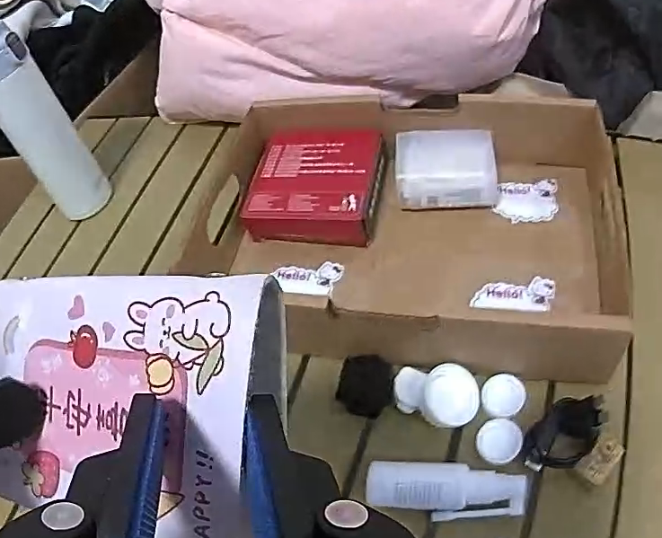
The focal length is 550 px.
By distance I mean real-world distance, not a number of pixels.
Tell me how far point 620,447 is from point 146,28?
0.789 m

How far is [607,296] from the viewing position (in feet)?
1.181

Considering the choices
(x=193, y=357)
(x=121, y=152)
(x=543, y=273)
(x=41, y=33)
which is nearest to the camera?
(x=193, y=357)

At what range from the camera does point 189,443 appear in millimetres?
121

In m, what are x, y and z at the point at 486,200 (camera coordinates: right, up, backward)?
(0.128, 0.054, -0.437)

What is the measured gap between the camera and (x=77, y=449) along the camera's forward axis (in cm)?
13.3

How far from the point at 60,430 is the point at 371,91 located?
1.453 feet

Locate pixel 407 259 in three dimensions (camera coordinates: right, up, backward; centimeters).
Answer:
(6.1, 0.8, -43.6)

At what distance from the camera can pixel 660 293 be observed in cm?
37.6

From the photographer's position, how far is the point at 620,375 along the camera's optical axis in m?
0.346

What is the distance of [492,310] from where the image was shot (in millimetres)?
317

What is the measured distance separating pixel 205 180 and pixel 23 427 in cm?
44.0

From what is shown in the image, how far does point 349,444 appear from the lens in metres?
0.355

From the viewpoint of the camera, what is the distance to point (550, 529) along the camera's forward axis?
0.295m

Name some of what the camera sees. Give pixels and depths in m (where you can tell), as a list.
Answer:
- black cable (568, 431)
- box (446, 323): 0.327 m
- white bottle (437, 485): 0.299 m

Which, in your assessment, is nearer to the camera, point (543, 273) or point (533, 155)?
point (543, 273)

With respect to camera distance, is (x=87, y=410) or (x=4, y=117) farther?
(x=4, y=117)
